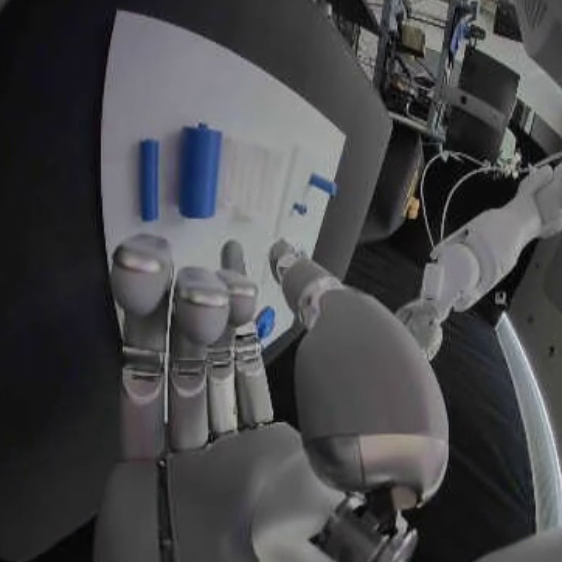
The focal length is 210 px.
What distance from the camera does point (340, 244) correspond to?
0.65 metres

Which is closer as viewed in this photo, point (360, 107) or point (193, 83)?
point (193, 83)

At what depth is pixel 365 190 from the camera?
0.63 m

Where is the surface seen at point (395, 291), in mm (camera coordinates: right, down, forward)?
(1136, 63, 1903)

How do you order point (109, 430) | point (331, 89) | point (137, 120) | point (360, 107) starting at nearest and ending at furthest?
point (137, 120)
point (109, 430)
point (331, 89)
point (360, 107)

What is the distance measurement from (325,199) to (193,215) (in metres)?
0.30

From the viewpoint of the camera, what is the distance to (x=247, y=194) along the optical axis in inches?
9.38

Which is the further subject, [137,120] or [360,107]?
[360,107]

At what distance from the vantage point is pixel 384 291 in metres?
1.83

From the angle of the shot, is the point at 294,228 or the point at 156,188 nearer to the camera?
the point at 156,188

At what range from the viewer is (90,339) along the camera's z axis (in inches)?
5.76

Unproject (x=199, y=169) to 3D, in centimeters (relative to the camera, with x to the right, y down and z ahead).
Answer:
(-6.4, -7.2, 15.2)

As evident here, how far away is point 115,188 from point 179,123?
6.7cm

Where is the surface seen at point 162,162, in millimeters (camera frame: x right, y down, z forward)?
(-98, -82, 148)

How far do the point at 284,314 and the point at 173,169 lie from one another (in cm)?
36.0

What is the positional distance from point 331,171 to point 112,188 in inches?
14.22

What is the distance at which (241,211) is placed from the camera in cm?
24.0

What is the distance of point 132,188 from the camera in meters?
0.14

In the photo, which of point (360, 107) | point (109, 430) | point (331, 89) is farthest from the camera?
point (360, 107)

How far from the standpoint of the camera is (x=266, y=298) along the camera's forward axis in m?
0.37

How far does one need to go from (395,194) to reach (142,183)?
155.0 centimetres

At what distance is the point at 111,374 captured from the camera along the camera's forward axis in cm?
17.6

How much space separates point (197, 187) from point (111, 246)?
8.5 cm
